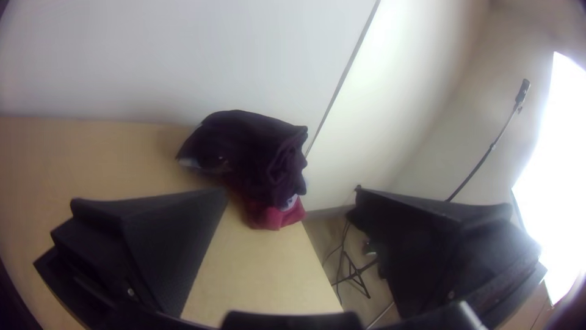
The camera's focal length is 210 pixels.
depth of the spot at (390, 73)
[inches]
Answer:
34 in.
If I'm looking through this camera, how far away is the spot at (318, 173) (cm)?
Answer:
114 cm.
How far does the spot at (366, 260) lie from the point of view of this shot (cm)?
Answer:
131 cm.
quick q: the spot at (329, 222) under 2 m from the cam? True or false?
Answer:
True.
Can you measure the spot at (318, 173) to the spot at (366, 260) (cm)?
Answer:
84 cm.
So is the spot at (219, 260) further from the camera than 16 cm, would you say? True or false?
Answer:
True.
